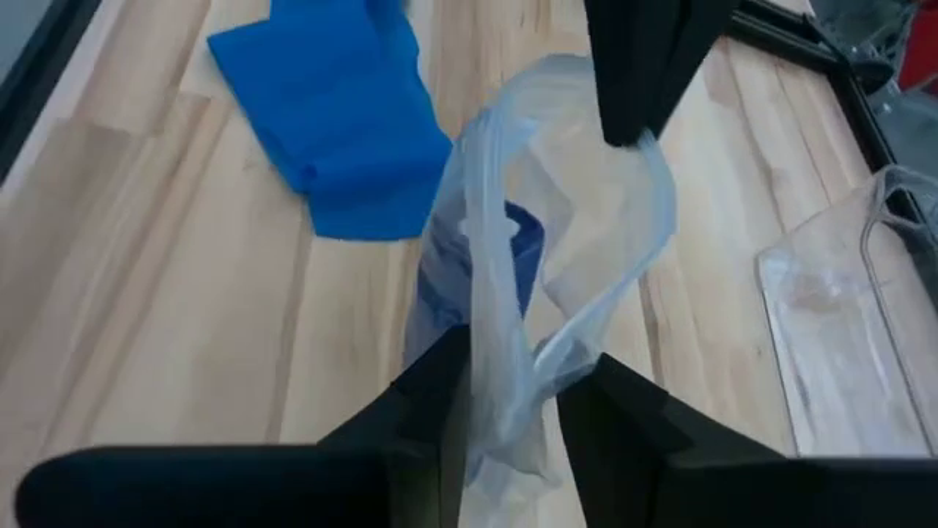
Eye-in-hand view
What left-right shift would put the TCP in line with the cloth at column 317, row 65? (Unit: inches) Leave out the unit. Use signs: + is right. -> -4.3
Work out how far the cloth at column 317, row 65 is from the camera's viewpoint. (Unit: inches) Leave out the unit. -> 11.8
To aim at the cloth at column 317, row 65, must I shift up or down in what my camera sees? -> up
